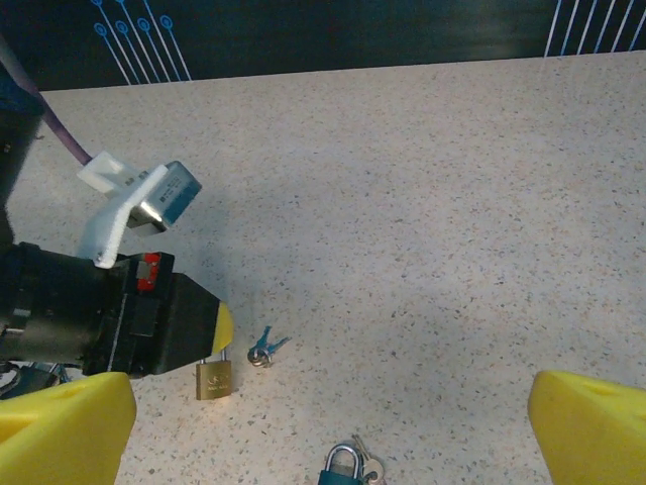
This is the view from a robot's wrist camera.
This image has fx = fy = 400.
Input: What is the current distance between the fingertips and the padlock seen at (x=214, y=378)?
Output: 20.3 centimetres
Input: What is the current distance between the fingertips and the small metal key seen at (x=373, y=469)?
Output: 18.1 centimetres
